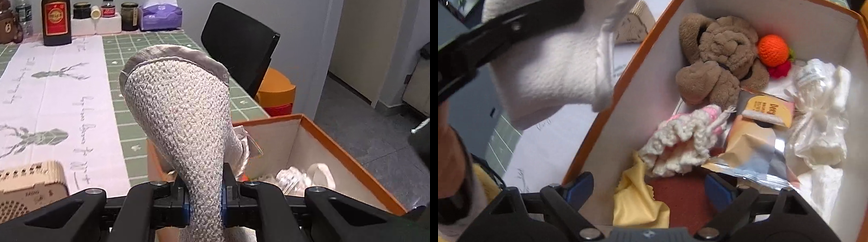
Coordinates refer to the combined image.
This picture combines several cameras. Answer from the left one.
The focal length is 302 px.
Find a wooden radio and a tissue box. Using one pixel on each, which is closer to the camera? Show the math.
Wooden radio: pixel (22, 188), depth ≈ 27.3 cm
Tissue box: pixel (163, 15), depth ≈ 104.2 cm
Depths: 27.3 < 104.2
Answer: wooden radio
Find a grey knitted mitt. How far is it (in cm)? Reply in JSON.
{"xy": [182, 111], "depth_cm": 11.4}
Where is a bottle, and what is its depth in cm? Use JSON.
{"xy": [56, 12], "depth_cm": 81.9}
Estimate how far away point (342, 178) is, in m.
0.325
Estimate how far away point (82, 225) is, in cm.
7.3
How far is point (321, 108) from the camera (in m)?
2.239
